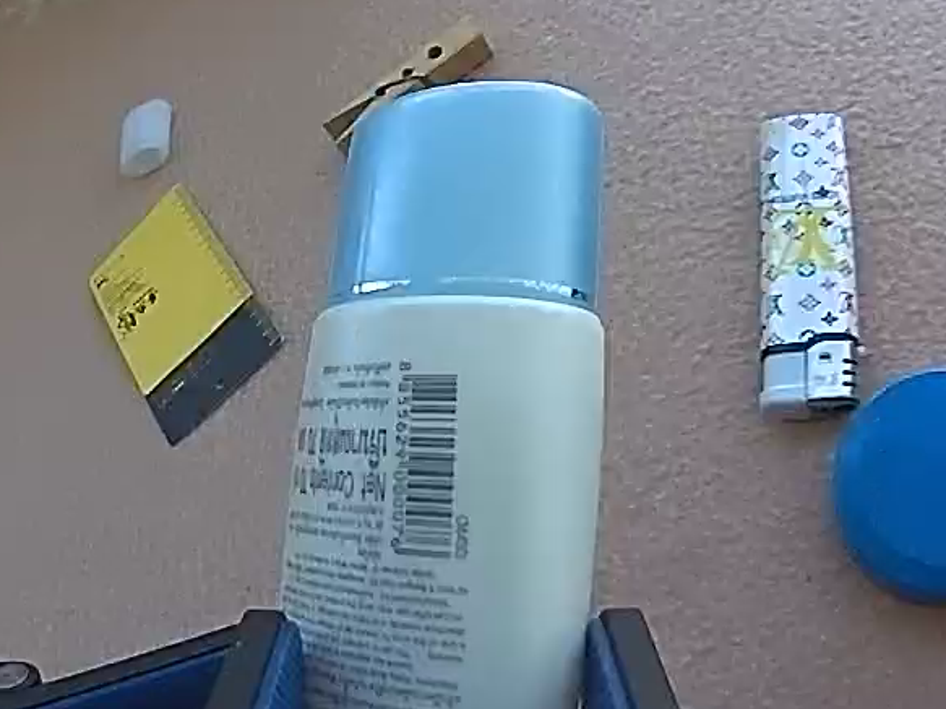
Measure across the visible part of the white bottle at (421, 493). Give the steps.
Physical size ≈ 3.8 cm
Edges: (291, 483), (597, 507)
Size in the image = √((597 - 291)² + (507 - 483)²) = 307 px
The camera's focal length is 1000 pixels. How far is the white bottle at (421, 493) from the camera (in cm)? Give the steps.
Depth = focal length · physical size / size in the image = 1000 · 3.8 / 307 = 12.4 cm
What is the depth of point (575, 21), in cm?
30.4
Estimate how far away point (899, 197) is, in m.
0.23
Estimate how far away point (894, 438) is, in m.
0.20
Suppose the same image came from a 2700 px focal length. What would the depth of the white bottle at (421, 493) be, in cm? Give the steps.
Depth = focal length · physical size / size in the image = 2700 · 3.8 / 307 = 33.4 cm
